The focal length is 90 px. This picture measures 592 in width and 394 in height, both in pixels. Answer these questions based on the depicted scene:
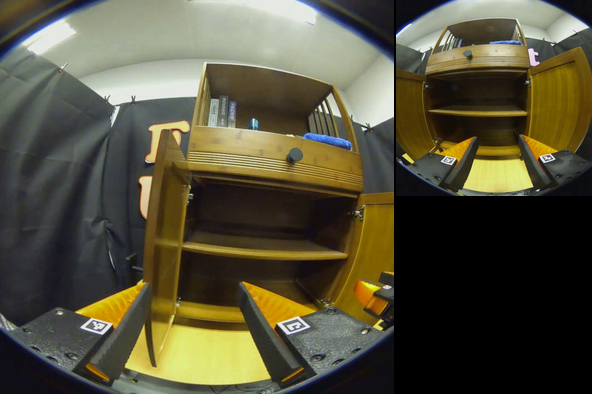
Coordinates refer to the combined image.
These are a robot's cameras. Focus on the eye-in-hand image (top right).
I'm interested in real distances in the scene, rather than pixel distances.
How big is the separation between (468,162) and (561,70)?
11.34 inches

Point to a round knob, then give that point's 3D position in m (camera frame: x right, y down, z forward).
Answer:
[468,53], at (-0.111, -0.217, 0.319)

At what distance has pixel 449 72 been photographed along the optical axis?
15.15 inches

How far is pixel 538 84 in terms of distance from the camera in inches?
11.87

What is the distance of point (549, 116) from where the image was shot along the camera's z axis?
239 millimetres

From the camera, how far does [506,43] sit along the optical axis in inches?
15.59

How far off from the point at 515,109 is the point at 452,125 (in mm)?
587

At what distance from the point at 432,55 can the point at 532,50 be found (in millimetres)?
1123

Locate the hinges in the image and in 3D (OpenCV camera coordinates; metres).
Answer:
(528, 81), at (0.161, -0.088, 0.378)

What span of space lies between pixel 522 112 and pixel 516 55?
32.3 centimetres

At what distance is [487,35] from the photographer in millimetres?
576

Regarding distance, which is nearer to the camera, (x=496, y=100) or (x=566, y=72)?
(x=566, y=72)

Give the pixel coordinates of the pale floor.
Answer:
(498, 174)

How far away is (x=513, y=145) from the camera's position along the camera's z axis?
0.548 m

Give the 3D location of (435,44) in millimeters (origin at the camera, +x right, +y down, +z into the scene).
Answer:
(-397, -407, 379)

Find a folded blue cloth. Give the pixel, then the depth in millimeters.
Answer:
(505, 42), 396 millimeters

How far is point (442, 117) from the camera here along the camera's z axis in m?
0.550

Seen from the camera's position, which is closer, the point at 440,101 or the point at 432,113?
the point at 432,113

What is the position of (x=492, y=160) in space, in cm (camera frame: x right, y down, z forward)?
(-1.6, 50.1, 47.3)

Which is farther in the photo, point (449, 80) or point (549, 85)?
point (449, 80)

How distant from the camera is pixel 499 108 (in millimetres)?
548
